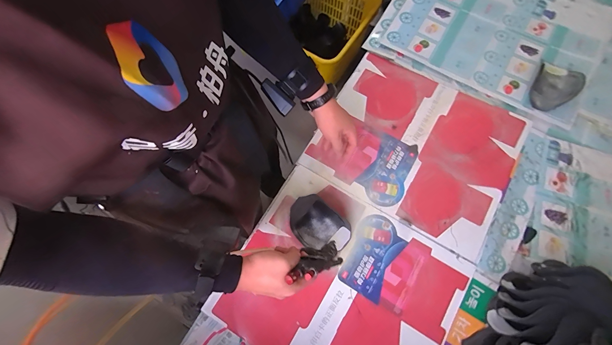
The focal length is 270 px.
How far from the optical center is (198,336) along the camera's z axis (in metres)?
0.581

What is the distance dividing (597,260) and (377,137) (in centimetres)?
57.5

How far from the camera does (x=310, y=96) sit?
1.657ft

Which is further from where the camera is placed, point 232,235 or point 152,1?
point 232,235

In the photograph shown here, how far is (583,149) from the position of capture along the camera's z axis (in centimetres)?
69.6

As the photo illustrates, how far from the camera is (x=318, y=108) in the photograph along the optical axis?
0.506 m

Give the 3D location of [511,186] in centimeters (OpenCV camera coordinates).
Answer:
(50.5, 3.4, 66.8)

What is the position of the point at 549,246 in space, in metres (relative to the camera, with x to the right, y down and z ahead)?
(0.565, 0.171, 0.631)

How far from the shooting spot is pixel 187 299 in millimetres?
991

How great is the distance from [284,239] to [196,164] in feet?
1.029

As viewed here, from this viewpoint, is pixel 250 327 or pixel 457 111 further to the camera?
pixel 457 111

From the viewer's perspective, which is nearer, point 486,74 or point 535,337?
point 535,337

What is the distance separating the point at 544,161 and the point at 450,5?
539mm

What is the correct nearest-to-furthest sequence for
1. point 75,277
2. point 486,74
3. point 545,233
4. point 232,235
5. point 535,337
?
1. point 75,277
2. point 232,235
3. point 535,337
4. point 545,233
5. point 486,74

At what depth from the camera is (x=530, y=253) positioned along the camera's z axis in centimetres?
62.7

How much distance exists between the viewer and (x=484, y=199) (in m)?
0.657

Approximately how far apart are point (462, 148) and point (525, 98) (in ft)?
0.762

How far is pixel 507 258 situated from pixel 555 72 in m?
0.539

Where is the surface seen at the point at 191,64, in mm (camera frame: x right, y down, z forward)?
(-121, -114, 288)

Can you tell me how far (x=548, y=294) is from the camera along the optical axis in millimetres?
521

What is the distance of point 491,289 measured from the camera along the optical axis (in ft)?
1.966

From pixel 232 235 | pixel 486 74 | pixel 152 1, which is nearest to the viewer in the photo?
pixel 152 1

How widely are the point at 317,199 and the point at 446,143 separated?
1.216ft
